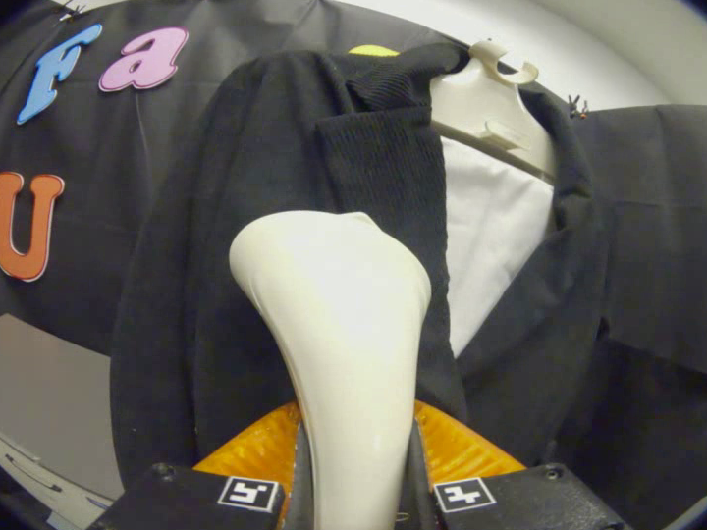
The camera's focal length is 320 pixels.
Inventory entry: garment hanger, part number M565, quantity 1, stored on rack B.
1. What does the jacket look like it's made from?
It looks like it's made of a ribbed fabric such as corduroy.
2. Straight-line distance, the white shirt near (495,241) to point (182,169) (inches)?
Somewhere around 8.5 in.
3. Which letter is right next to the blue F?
The pink letter a is next to the blue F.
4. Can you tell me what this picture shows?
A gripper holds a smooth, pale object up in front of a dark jacket on a hanger, with colourful letters on a black backdrop to the left.
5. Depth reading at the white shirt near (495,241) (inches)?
It's roughly 7.5 in from the lens.
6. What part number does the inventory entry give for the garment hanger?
The part number is M565.
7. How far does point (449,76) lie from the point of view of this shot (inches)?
Close to 7.8 in.
